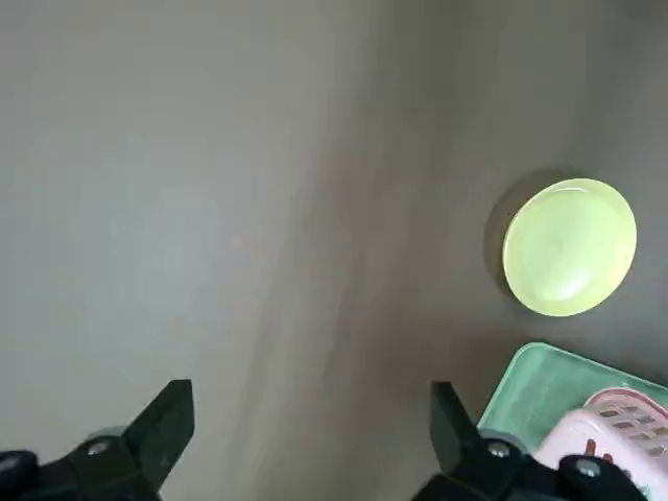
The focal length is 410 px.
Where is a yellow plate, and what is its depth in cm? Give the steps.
Pixel: (569, 244)
Edge pixels: (517, 298), (621, 195)
Span in pixels = sqrt((621 - 517)^2 + (298 - 195)^2) = 146 px
True span ≈ 18.6 cm
Depth = focal length * true span / span in pixels = 410 * 18.6 / 146 = 52.2 cm
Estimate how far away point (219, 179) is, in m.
0.480
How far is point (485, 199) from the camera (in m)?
0.520
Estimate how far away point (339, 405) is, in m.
0.566
